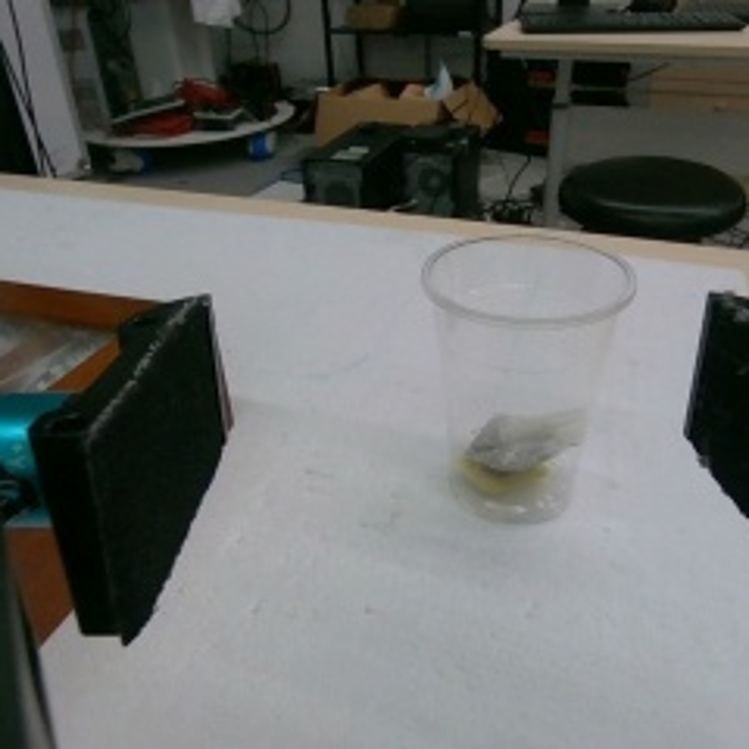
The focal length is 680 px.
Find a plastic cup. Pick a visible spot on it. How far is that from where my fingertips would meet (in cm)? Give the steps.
Where the fingertips would meet: at (455, 413), depth ≈ 11.2 cm
Plastic cup: at (528, 291), depth ≈ 25.1 cm
Forward = object depth - fingertip depth = 25.1 - 11.2 = 13.9 cm
Right of the fingertips ≈ 3.8 cm
Down from the fingertips ≈ -3.7 cm
Straight-line distance = sqrt(forward^2 + right^2 + down^2) = sqrt(13.9^2 + 3.8^2 + (-3.7)^2) = 14.9 cm
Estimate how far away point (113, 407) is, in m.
0.08
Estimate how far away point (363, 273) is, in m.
0.45
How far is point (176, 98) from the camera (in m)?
2.82
